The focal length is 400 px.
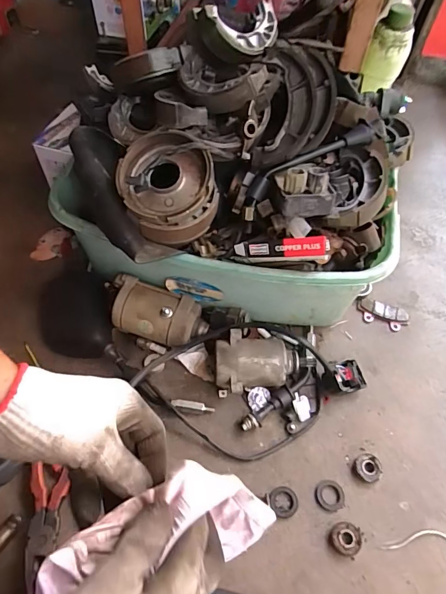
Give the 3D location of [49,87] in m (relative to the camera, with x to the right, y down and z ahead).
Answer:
(-0.403, -0.487, 0.922)

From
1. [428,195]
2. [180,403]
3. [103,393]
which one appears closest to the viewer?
[103,393]

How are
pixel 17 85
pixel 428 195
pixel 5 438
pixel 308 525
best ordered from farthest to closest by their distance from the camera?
pixel 17 85, pixel 428 195, pixel 308 525, pixel 5 438

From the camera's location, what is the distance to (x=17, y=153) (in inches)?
31.61

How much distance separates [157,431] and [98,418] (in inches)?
2.25

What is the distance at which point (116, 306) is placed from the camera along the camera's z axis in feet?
1.71

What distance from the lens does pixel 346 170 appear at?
0.47 m

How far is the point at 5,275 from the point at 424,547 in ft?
2.19

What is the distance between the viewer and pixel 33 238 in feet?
2.15

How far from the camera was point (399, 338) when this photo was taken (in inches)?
22.81

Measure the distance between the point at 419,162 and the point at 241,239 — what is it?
570 mm

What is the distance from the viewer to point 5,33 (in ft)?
3.45

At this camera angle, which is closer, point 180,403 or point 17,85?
point 180,403

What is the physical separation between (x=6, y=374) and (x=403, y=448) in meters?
0.45

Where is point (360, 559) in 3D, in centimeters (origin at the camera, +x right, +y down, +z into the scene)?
(14.6, 28.0, 42.2)

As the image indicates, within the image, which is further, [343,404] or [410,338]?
[410,338]

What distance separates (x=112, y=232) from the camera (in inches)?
17.50

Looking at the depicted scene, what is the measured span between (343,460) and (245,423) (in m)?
0.13

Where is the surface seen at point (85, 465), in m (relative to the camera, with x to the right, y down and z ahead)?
(-0.092, 0.113, 0.265)

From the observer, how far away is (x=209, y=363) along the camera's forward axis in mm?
526

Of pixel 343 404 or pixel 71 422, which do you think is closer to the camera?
pixel 71 422

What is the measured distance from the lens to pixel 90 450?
0.27 metres

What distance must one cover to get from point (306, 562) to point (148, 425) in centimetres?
25.3
